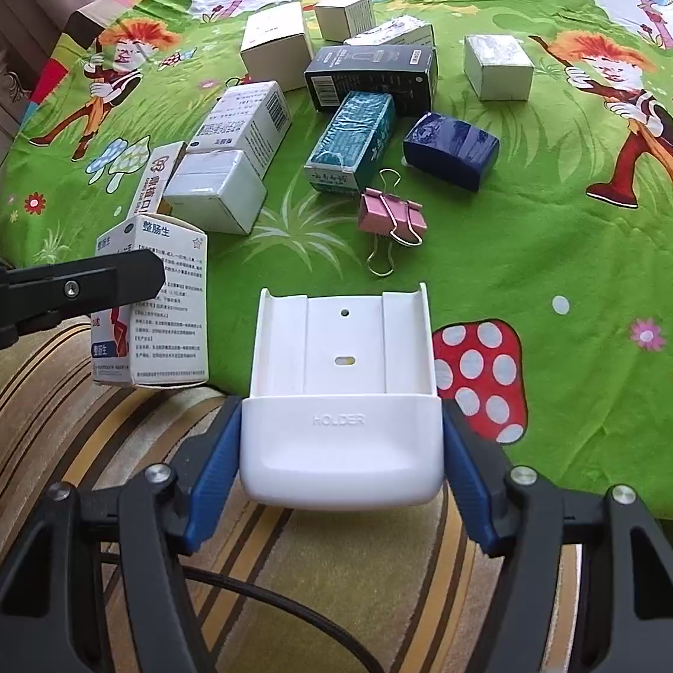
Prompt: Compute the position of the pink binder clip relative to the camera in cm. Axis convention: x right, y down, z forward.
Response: (1.9, -4.4, 16.5)

